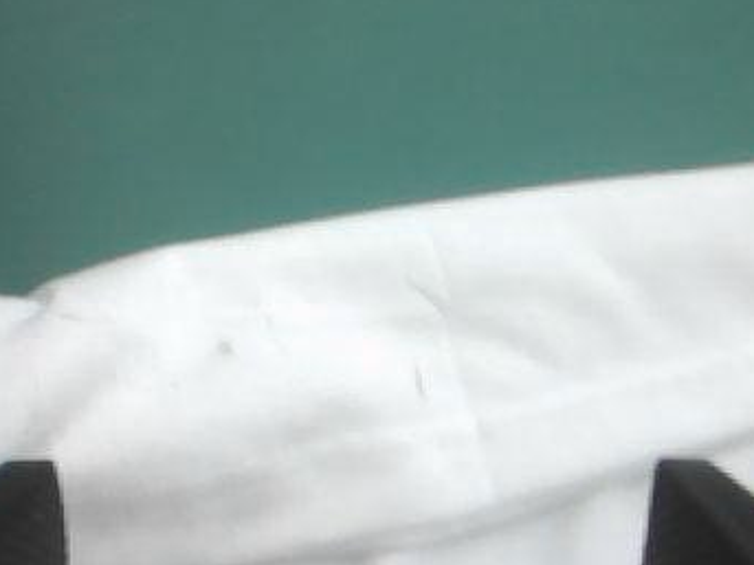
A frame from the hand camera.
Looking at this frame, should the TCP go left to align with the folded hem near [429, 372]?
No
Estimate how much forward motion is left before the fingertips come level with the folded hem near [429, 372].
Approximately 135 mm
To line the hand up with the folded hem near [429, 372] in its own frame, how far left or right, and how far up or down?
18 mm right, 50 mm down
